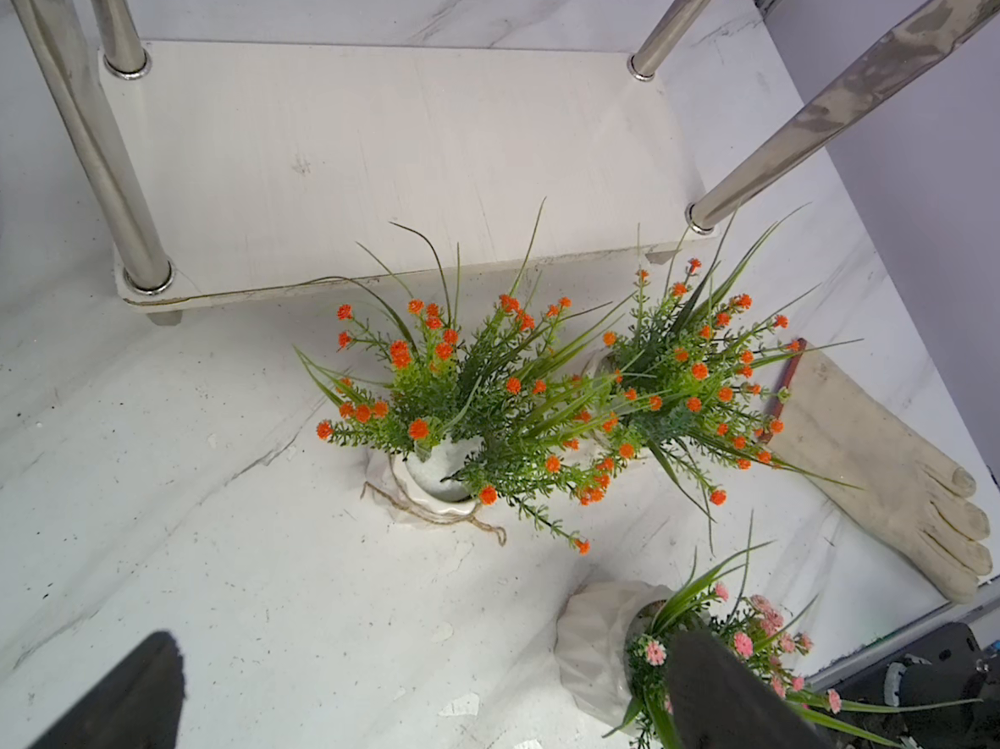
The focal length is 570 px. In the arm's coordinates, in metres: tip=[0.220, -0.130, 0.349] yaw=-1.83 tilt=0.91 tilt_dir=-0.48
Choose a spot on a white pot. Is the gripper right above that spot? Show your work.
White pot: at (600, 612)
Where the gripper would land: (302, 623)
Gap right in the picture ≈ 0.196 m
Gap up in the picture ≈ 0.006 m
Picture right, in the arm's axes = (cos(yaw), sin(yaw)) = (cos(-1.83), sin(-1.83)) = (-0.256, -0.967)
Picture up, in the arm's axes = (-sin(yaw), cos(yaw)) = (0.967, -0.256)
Move = gap right · picture right + gap up · picture up = 0.196 · (-0.256, -0.967) + 0.006 · (0.967, -0.256) = (-0.044, -0.191) m
Target = tip + move = (0.220, -0.130) + (-0.044, -0.191) = (0.176, -0.321) m
Distance to move = √((-0.044)² + (-0.191)²) = 0.196 m
Lined up (within 0.02 m)? 0.196 ≥ 0.02, so no
